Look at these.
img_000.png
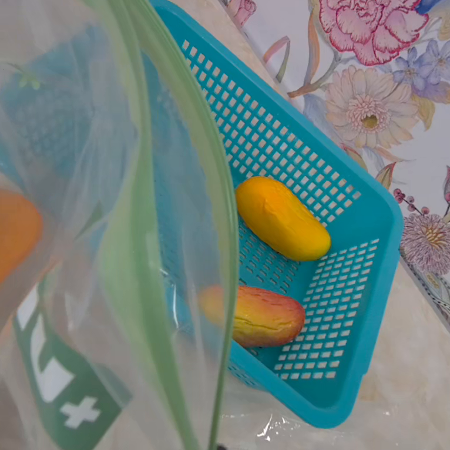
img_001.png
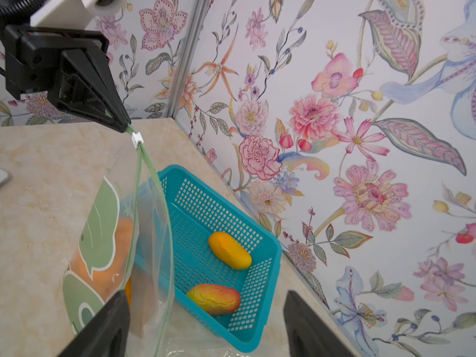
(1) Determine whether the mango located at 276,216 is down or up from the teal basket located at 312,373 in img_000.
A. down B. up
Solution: B. up
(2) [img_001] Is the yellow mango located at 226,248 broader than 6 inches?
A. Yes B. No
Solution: B. No
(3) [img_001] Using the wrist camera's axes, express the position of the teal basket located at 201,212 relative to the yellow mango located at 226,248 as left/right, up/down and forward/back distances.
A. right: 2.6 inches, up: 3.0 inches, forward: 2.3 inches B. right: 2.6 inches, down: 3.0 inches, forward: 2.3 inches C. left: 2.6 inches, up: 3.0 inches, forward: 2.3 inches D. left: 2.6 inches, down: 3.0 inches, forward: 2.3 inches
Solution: C. left: 2.6 inches, up: 3.0 inches, forward: 2.3 inches
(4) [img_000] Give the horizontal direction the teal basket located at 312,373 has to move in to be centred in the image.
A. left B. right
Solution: A. left
